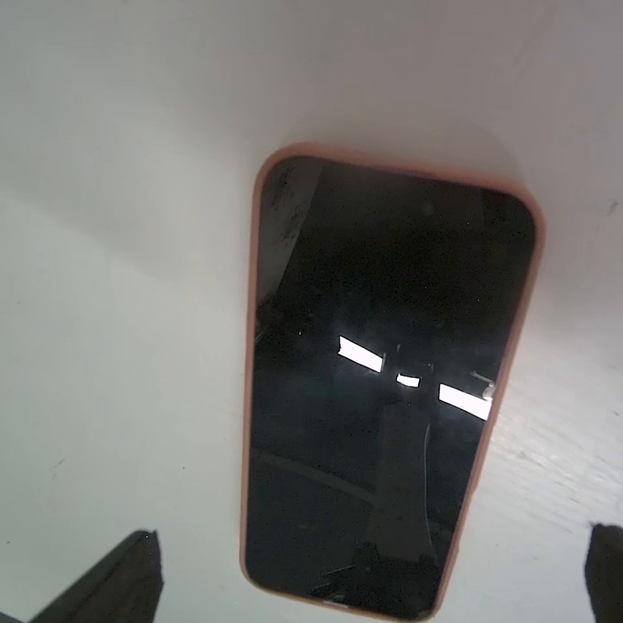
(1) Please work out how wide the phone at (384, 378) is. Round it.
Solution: 3in
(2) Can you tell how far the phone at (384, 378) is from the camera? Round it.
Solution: 5in
